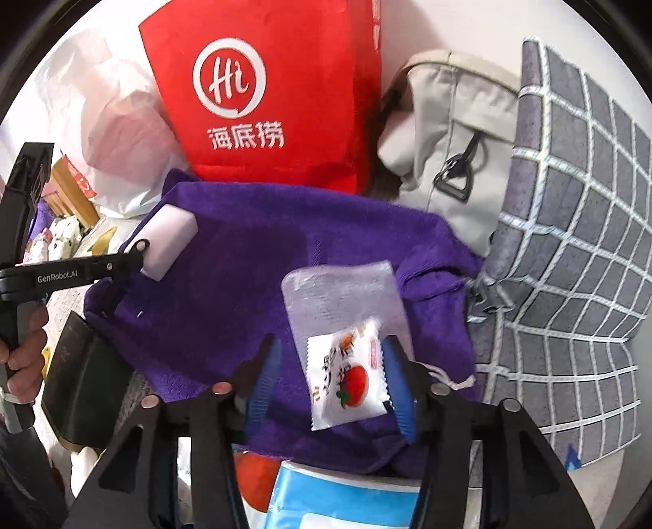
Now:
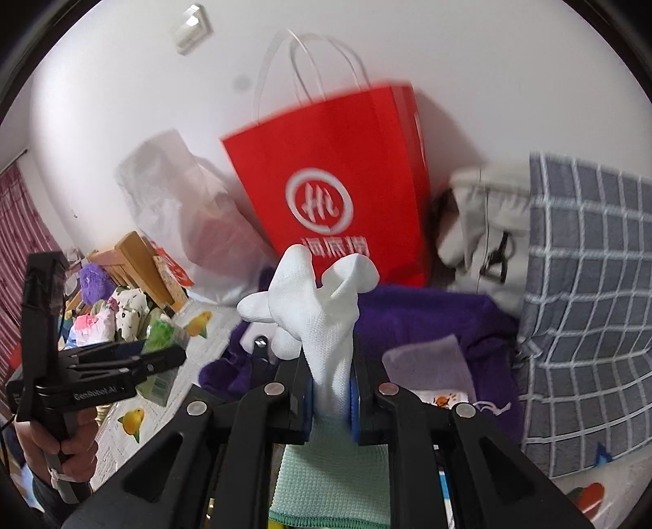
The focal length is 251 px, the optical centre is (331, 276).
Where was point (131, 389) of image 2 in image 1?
moved
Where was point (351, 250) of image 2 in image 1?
[263, 141]
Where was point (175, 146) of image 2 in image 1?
[93, 41]
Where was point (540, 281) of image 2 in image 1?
[528, 199]
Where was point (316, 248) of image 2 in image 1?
[222, 140]
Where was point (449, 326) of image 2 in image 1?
[383, 249]
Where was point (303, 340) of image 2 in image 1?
moved
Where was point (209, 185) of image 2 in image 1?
[125, 81]
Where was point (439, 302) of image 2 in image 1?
[373, 216]
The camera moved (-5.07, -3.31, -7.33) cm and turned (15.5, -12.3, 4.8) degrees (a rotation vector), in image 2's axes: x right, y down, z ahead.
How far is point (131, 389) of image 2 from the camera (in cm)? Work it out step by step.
Match in image 1: it moved, so can't triangulate
Depth ≈ 11.4 cm
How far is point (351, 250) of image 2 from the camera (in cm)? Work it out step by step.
Match in image 1: (263, 141)
Lens distortion: too large to triangulate
Depth ≈ 32.2 cm
